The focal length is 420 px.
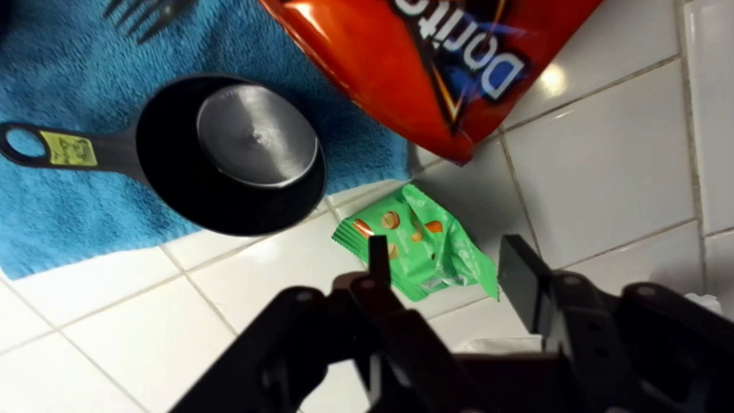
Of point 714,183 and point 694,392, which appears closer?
point 694,392

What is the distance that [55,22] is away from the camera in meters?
0.207

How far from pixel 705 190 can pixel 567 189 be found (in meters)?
0.087

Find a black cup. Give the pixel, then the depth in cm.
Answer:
[173, 153], 22.4 cm

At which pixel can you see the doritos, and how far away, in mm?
[401,69], 186 mm

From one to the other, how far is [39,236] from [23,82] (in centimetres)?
9.9

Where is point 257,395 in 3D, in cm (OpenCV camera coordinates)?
(-2.2, 3.7, 8.4)

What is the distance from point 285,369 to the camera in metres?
0.096

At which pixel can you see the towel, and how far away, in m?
(85,223), 0.261 m

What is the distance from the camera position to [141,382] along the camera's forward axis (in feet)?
1.082

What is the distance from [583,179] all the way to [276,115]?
0.185m

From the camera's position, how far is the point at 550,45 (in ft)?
0.620

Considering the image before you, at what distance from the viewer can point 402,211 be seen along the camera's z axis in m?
0.249

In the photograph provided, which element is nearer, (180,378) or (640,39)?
(640,39)

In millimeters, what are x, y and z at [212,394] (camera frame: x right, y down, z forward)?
(-31, 37, 83)

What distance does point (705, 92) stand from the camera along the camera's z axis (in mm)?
233

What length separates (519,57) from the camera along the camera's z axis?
18.9cm

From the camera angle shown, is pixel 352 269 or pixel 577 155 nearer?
pixel 577 155

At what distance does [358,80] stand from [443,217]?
0.092m

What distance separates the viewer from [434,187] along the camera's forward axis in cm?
25.5

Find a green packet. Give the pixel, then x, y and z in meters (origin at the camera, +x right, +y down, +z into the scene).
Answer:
(418, 246), at (0.028, 0.022, 0.245)
